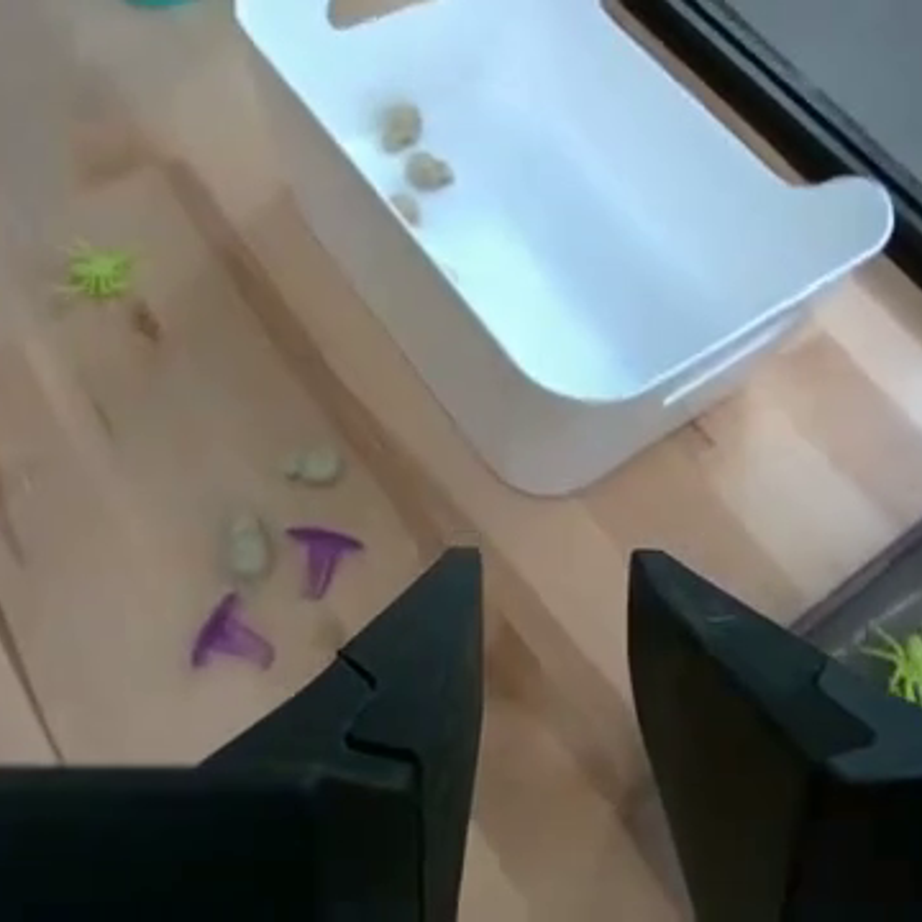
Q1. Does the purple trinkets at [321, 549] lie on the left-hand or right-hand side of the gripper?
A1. Left.

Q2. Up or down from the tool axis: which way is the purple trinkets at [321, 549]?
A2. Down.

